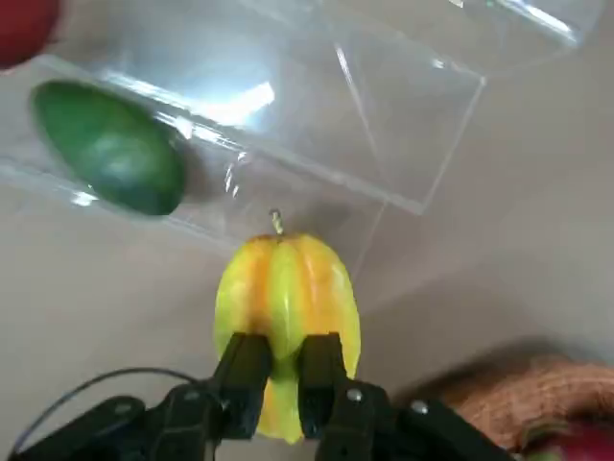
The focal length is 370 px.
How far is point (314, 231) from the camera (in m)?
0.302
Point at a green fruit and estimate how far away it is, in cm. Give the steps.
Pixel: (110, 144)
Endpoints: (81, 181), (138, 103)
Size in the image = √((138 − 81)² + (181 − 103)²) = 97 px
Actual size ≈ 5.3 cm
Distance from the camera = focal length × actual size / size in the image = 370 × 5.3 / 97 = 20.2 cm
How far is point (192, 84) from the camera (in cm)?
26.5
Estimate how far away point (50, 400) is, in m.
0.314
